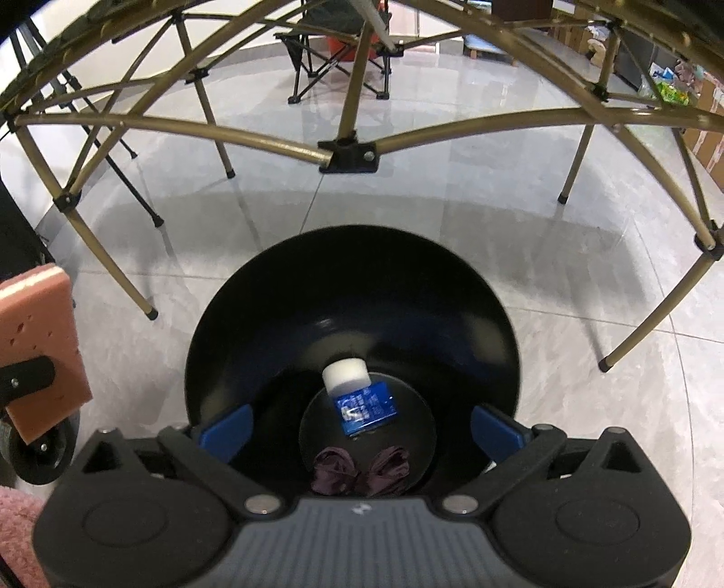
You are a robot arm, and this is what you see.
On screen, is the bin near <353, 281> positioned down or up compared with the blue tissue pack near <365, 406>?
Up.

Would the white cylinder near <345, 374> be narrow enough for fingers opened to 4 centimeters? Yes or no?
No.

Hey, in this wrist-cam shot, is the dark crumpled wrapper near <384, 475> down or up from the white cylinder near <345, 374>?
Down.

